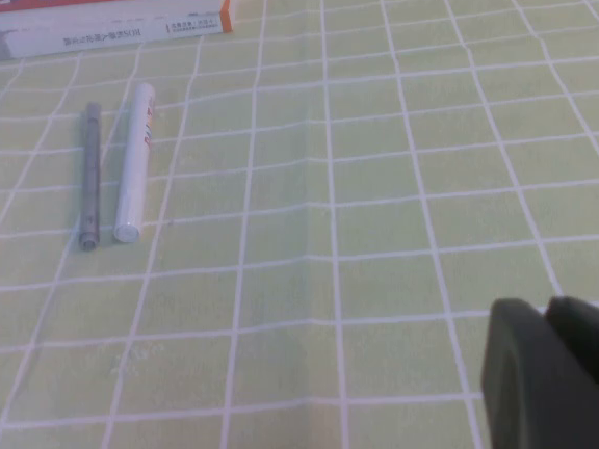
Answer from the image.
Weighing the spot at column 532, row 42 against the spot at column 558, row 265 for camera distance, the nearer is the spot at column 558, row 265.
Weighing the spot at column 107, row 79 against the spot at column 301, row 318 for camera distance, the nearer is the spot at column 301, row 318.
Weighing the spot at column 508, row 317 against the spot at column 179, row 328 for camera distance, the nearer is the spot at column 508, row 317.
